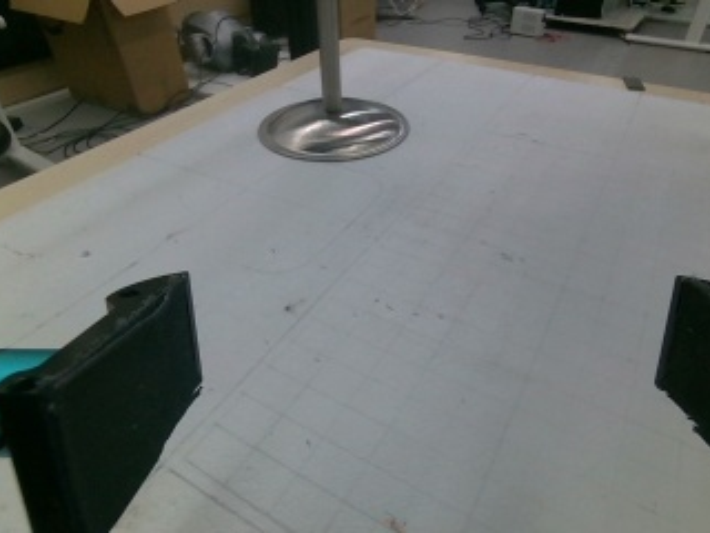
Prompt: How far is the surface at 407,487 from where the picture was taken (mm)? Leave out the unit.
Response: 204

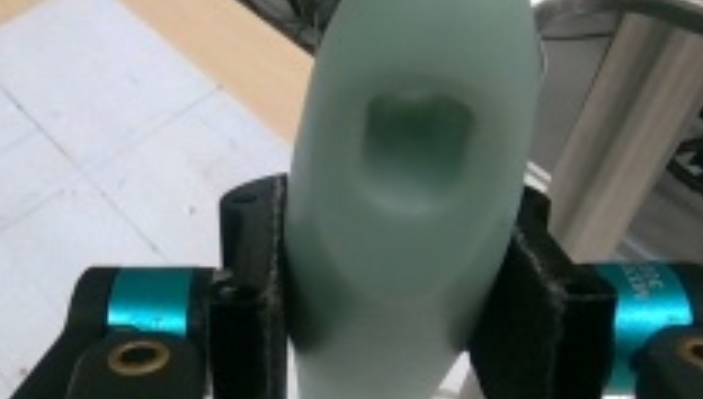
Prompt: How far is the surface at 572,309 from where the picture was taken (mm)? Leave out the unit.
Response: 78

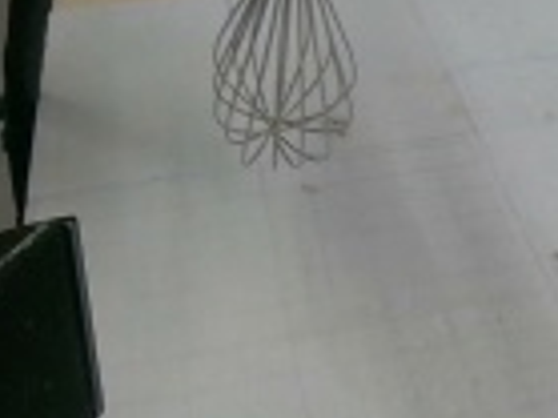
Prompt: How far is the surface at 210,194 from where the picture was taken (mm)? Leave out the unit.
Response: 477

